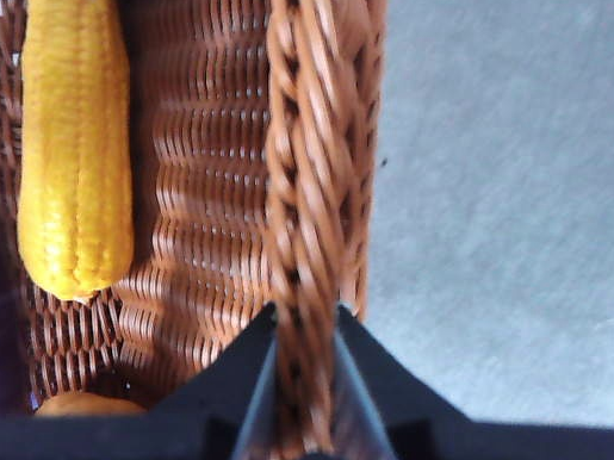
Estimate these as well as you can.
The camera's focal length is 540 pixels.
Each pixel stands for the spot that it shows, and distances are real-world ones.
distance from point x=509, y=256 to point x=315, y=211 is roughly 227 millimetres
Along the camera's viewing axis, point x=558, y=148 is 293 millimetres out.
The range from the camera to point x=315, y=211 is 110 millimetres.
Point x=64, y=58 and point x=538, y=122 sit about 237 millimetres from each other.
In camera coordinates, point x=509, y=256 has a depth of 306 millimetres.
